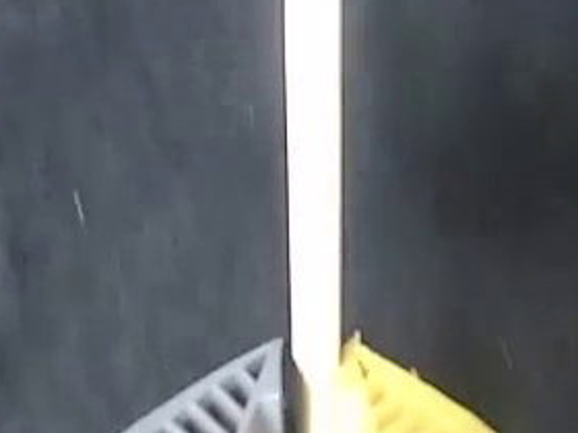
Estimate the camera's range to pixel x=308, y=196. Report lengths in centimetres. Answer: 11.5 centimetres.
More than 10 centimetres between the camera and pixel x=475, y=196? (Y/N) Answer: Y.
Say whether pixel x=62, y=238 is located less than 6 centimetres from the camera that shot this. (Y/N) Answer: N.
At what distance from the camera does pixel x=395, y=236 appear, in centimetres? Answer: 14.9 centimetres.
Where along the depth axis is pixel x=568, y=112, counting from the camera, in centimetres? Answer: 13.8 centimetres.
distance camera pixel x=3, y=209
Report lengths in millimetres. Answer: 151 millimetres.
